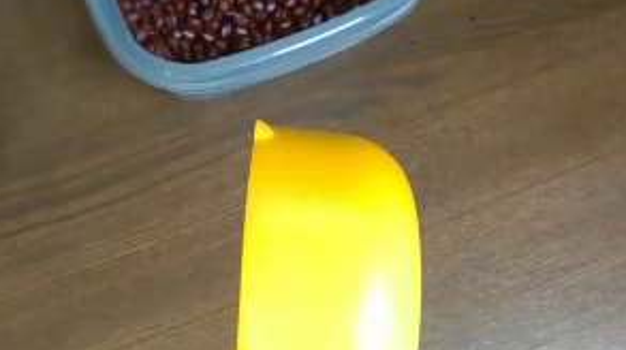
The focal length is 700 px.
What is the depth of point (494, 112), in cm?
38.2
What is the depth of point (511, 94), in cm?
38.5
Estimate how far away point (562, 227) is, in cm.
36.9
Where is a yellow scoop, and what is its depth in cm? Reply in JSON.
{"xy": [330, 310], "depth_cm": 9.5}
